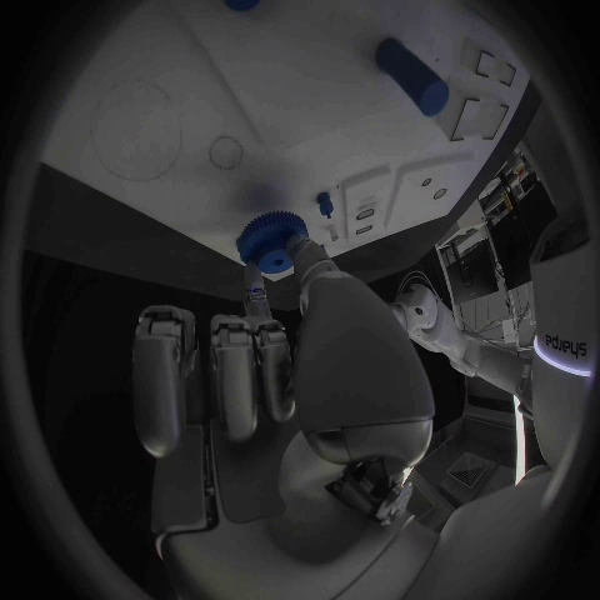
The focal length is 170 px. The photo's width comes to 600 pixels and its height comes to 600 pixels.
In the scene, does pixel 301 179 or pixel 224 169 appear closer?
pixel 224 169

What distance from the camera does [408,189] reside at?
0.514 ft

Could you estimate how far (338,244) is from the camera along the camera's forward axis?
0.268 meters

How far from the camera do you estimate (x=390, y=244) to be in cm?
32.7

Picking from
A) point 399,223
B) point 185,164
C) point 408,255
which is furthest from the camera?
point 408,255

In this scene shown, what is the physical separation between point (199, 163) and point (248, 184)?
0.043 meters

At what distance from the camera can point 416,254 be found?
0.449 meters

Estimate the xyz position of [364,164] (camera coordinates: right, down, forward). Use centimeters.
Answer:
(6.3, -10.0, 12.9)

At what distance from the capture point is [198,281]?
0.250 meters

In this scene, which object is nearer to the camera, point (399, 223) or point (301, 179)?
point (301, 179)

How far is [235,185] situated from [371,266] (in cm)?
42.2

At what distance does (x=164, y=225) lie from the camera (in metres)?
0.127

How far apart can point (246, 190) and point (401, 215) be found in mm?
220

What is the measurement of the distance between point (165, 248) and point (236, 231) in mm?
86

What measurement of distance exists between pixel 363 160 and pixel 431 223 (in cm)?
26.2

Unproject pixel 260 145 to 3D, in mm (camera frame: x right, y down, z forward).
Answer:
(-24, -85, 97)

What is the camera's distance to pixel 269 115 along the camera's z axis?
71mm

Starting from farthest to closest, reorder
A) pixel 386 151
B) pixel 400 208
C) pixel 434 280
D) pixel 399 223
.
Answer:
pixel 434 280 > pixel 399 223 > pixel 400 208 > pixel 386 151

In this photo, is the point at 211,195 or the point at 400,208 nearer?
the point at 211,195

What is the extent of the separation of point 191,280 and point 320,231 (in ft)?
0.679

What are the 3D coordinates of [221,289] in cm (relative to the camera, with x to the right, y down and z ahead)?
(-14.2, -1.5, 30.5)

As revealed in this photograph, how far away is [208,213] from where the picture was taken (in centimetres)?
13.5

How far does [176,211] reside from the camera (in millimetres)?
119
